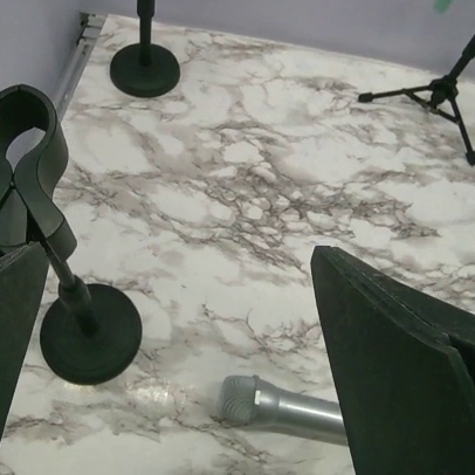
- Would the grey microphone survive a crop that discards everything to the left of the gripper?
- yes
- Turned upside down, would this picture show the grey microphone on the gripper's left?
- yes
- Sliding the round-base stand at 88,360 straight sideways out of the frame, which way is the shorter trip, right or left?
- left
